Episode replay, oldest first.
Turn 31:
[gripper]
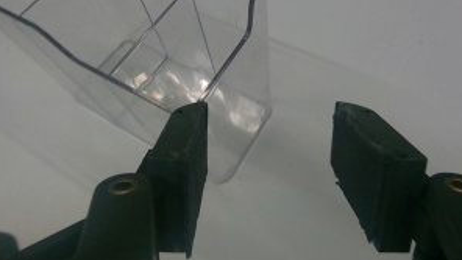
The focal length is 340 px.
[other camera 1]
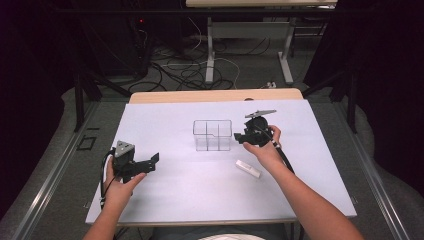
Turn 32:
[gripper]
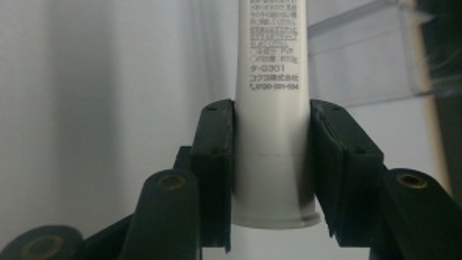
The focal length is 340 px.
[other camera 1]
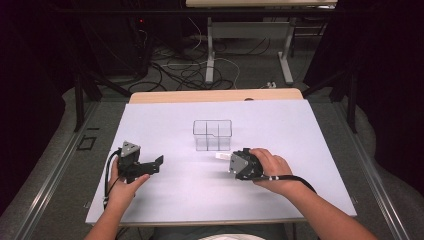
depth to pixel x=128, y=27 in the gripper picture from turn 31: 250 millimeters.
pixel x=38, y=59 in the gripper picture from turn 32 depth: 125 millimeters.
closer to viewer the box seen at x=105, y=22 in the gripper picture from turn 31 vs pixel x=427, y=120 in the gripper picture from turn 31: Pixel x=427, y=120 in the gripper picture from turn 31.
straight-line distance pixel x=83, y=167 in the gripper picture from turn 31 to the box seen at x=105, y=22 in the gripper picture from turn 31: 100 millimeters.
